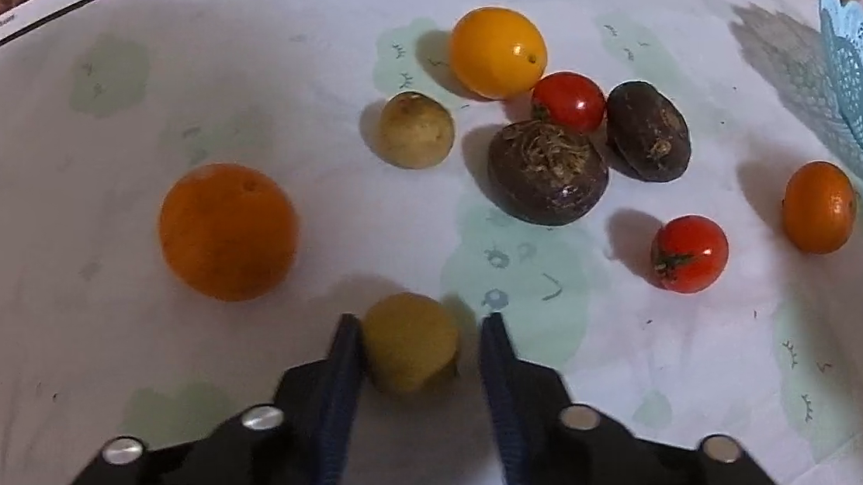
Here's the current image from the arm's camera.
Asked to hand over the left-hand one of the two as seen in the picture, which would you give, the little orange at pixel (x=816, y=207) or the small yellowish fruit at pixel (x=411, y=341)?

the small yellowish fruit

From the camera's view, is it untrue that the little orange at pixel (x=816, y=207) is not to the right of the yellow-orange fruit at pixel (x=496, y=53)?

yes

